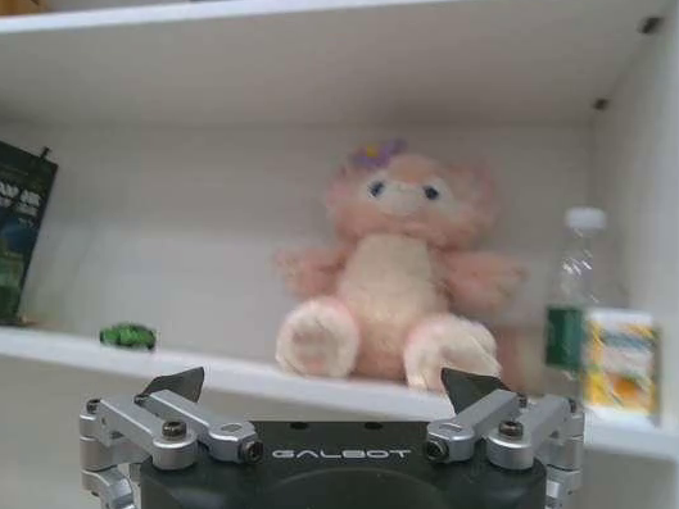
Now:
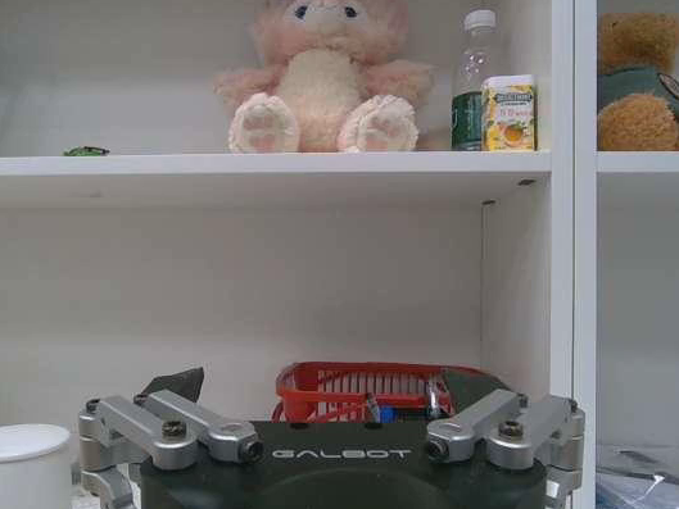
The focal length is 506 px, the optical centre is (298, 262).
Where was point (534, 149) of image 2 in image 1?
[655, 414]
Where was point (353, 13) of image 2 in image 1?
[434, 194]
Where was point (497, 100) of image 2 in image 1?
[604, 341]
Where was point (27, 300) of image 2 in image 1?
[73, 443]
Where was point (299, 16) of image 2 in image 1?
[374, 193]
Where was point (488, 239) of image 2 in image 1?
[588, 463]
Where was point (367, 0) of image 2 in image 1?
[452, 176]
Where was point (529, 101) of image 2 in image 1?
[649, 348]
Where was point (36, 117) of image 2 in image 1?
[109, 256]
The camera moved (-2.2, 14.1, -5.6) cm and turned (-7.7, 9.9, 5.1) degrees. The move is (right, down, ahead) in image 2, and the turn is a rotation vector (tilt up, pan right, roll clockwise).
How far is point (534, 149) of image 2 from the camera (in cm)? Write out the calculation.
Match in image 1: (655, 414)
Lens distortion: small
With the camera's turn undone = (655, 414) rotated by (7.7, -9.9, -5.1) degrees = (538, 307)
Shift in y = 307 - 149 = 158 px
Pixels from centre = 307 - 262 = 45 px
Depth = (focal length · move down - pixels from centre · move ahead) / shift = (506 · 14.1 - 45 · (-5.6)) / 158 = (7134.6 - (-252)) / 158 = 7386.6 / 158 = 46.8 cm
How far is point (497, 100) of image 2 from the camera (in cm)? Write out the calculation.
Match in image 1: (604, 341)
Lens distortion: small
With the camera's turn undone = (604, 341) rotated by (7.7, -9.9, -5.1) degrees = (495, 247)
Shift in y = 247 - 100 = 147 px
Pixels from centre = 247 - 262 = -15 px
Depth = (focal length · move down - pixels from centre · move ahead) / shift = (506 · 14.1 - (-15) · (-5.6)) / 147 = (7134.6 - 84) / 147 = 7050.6 / 147 = 48.0 cm
